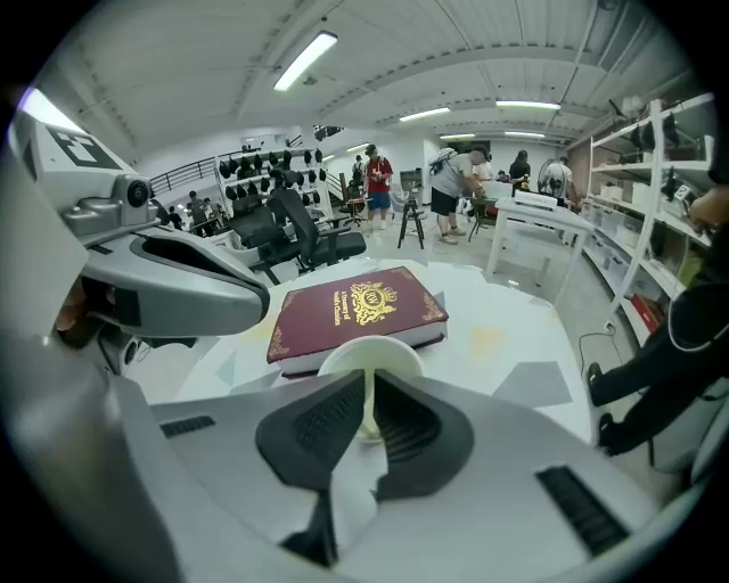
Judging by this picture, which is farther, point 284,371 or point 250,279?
point 284,371

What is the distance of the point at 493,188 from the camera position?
207.9 cm

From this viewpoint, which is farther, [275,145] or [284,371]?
[275,145]

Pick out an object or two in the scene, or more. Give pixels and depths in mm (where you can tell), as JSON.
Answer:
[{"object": "pale cup", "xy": [370, 355]}, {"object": "dark red book", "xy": [357, 310], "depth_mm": 221}]

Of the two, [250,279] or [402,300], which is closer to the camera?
[250,279]

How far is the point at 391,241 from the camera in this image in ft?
8.986

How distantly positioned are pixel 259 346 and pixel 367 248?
8.180ft

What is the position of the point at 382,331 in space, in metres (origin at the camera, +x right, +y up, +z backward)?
(0.012, -0.050, -0.185)

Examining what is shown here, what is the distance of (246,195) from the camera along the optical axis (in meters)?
2.269

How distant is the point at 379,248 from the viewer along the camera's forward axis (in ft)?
8.370

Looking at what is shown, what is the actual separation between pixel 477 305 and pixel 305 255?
1.384 m

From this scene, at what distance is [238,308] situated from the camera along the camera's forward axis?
0.276 ft

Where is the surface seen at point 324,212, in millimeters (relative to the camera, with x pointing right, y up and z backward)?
(-1031, 1627, -3494)

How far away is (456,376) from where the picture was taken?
6.83 inches

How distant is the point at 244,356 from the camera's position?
229 millimetres

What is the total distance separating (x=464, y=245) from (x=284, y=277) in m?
2.417

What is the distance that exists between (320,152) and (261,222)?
2.343 m

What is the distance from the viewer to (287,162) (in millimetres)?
2555
